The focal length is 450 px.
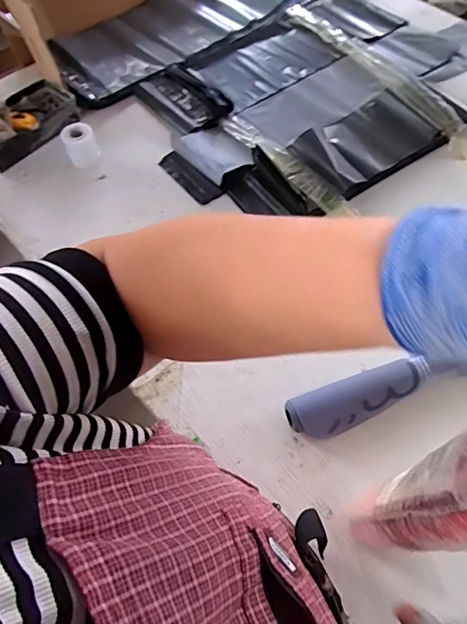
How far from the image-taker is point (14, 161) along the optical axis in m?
0.84

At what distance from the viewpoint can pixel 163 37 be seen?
1.06 m

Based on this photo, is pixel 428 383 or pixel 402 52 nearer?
pixel 428 383

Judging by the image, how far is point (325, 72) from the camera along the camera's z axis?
98.9 centimetres

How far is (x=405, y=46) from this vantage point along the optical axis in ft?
3.23

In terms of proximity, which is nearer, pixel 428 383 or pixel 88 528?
pixel 88 528

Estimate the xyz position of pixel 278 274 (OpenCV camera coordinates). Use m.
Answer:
(0.022, -0.019, 0.218)

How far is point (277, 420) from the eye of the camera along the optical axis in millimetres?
647

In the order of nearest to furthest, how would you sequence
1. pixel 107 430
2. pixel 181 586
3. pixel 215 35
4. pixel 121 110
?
pixel 181 586 → pixel 107 430 → pixel 121 110 → pixel 215 35

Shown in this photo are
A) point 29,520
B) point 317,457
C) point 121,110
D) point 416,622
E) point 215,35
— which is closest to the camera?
point 29,520

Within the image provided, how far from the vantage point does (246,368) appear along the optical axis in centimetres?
68.4

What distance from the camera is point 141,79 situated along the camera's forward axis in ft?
3.17

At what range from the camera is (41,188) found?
876mm

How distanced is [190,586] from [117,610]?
4.6 cm

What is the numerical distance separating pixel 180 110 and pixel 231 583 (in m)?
0.90

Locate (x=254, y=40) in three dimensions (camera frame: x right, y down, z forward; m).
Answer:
(0.051, -0.647, 1.038)

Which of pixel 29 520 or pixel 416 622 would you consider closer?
pixel 29 520

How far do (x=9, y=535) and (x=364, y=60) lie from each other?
1.10 meters

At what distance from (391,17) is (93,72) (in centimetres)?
73.7

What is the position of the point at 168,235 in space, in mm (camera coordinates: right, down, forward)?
(-38, -45, 259)

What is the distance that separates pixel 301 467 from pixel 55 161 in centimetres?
70.4

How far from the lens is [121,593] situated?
0.20 meters

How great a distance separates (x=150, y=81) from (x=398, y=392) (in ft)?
2.69
